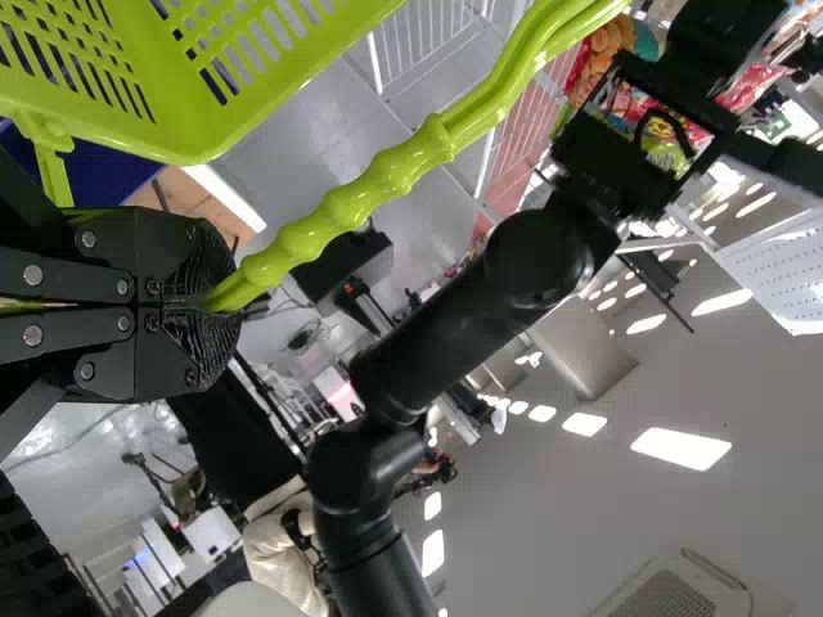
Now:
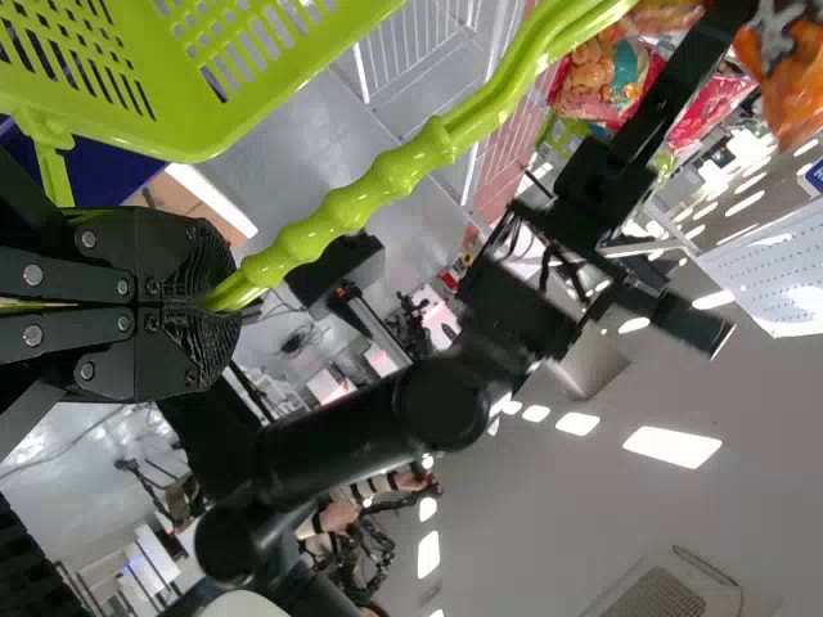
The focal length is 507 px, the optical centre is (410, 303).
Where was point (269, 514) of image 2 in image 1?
moved
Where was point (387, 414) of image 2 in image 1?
moved
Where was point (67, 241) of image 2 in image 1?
on the gripper
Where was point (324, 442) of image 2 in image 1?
moved
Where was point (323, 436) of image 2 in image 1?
moved
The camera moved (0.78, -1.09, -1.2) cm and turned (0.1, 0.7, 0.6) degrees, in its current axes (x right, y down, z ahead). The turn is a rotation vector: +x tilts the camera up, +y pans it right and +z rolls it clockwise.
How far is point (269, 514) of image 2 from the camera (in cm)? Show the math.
Match in image 1: it moved, so can't triangulate
Depth ≈ 45.9 cm
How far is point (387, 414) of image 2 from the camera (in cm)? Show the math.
Match in image 1: it moved, so can't triangulate
Depth ≈ 39.2 cm
